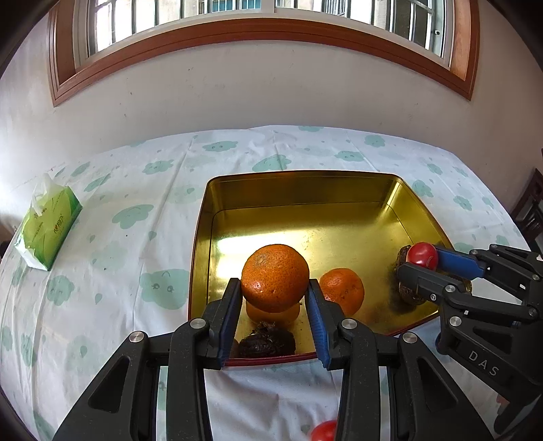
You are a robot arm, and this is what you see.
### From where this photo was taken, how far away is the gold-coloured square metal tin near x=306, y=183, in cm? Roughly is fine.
Maybe 23 centimeters.

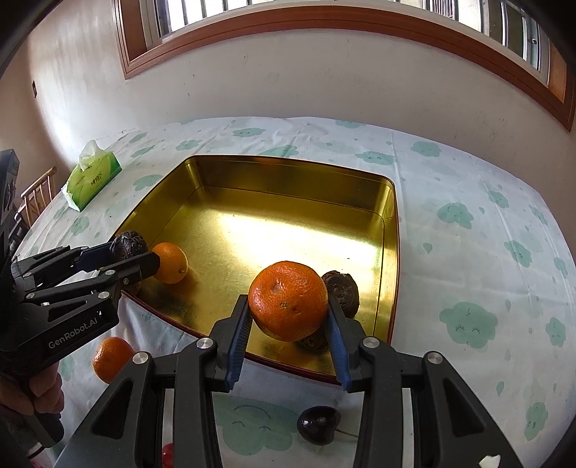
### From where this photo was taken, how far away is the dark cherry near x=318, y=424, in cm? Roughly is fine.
Maybe 10 centimeters.

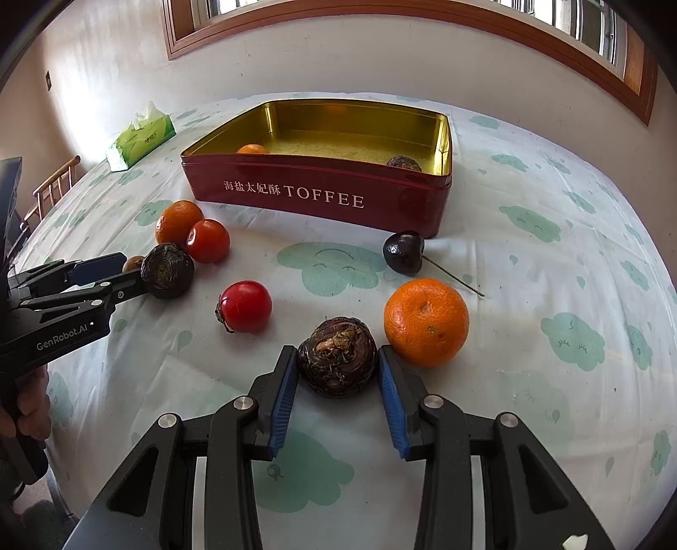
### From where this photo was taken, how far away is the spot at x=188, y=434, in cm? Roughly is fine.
Maybe 6 centimeters.

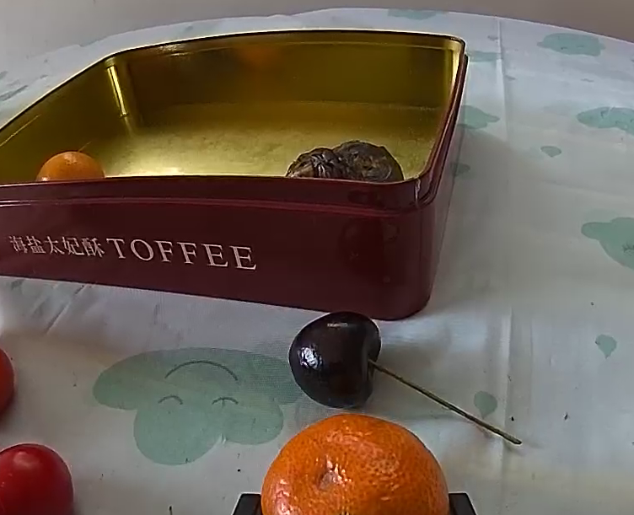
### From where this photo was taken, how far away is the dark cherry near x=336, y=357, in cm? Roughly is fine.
Maybe 14 centimeters.

